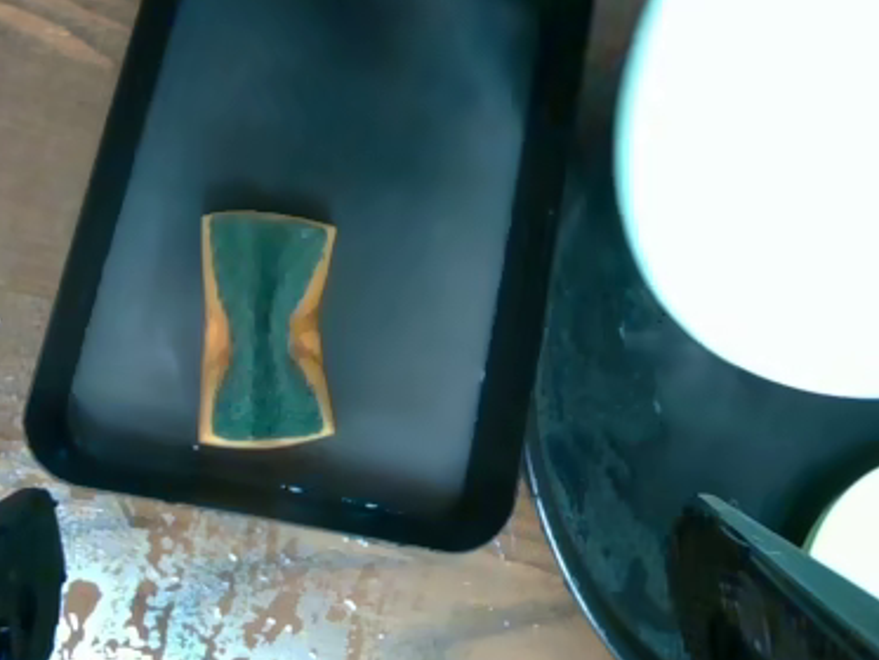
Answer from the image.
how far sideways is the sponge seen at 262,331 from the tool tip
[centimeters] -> left by 4.0 cm
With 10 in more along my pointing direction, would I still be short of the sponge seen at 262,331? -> no
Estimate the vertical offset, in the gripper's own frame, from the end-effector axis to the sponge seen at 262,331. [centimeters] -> down by 8.5 cm
